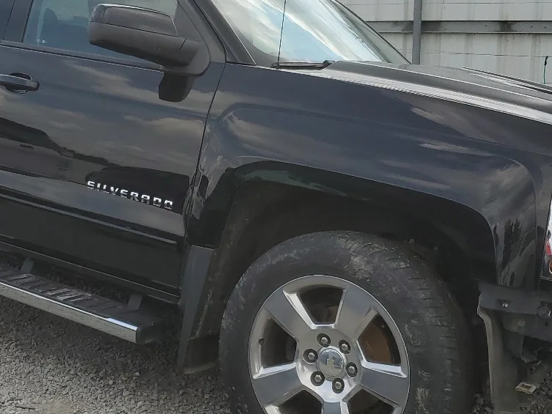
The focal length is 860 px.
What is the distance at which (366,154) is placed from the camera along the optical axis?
279 cm

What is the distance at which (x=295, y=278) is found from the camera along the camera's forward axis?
2.88 meters

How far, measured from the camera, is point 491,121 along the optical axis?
8.86 feet

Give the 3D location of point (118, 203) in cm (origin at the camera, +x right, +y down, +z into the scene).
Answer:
(-60, -1, 324)

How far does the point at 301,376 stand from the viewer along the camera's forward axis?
2935 millimetres

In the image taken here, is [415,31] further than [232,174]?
Yes

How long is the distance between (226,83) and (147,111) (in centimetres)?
33

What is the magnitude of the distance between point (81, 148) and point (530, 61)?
6993 mm

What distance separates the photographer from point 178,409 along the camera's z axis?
352cm

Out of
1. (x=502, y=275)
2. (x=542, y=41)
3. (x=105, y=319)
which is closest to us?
(x=502, y=275)

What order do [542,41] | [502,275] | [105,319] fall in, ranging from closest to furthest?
[502,275] → [105,319] → [542,41]

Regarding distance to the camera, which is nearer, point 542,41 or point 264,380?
point 264,380

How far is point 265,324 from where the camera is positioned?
9.73ft

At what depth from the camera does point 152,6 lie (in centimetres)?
339

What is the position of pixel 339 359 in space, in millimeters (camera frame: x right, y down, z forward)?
(204, 501, 2878)

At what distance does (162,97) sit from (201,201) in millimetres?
440

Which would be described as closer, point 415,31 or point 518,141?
point 518,141

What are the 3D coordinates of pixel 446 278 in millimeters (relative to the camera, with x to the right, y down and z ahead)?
(572, 238, 2974)

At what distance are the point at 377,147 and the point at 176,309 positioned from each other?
1107 mm

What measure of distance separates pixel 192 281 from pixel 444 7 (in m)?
7.27

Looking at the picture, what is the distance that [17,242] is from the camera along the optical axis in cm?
358

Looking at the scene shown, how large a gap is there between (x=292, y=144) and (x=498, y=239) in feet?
2.40

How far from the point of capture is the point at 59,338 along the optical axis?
414 cm
